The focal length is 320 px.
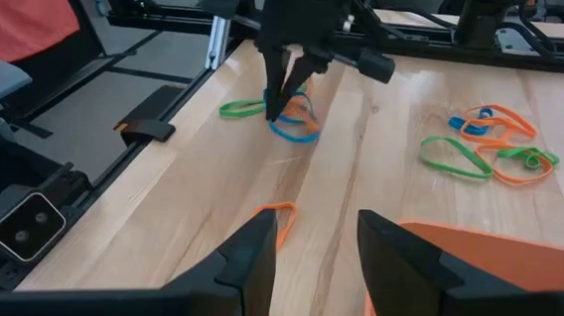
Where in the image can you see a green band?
(239,110)

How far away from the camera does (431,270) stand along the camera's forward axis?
0.216 ft

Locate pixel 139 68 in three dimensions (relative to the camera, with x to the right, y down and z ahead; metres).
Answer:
(-0.939, -0.588, 2.163)

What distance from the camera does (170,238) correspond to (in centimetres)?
27.6

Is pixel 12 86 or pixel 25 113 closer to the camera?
pixel 12 86

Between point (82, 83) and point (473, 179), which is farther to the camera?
point (82, 83)

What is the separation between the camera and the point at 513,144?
34.0 centimetres

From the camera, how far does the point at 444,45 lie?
47.5 cm

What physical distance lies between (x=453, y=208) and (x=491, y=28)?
0.303m

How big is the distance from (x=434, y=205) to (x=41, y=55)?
2231 millimetres

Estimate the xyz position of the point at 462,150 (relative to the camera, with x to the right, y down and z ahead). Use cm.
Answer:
(19.0, -0.8, 33.6)

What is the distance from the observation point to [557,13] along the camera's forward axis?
202.7 centimetres

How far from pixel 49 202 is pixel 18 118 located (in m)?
1.962

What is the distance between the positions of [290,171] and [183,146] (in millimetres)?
127

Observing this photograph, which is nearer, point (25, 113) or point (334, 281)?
point (334, 281)

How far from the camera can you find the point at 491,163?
0.320 metres

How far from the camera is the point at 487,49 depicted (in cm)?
45.7

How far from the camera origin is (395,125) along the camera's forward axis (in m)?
0.374
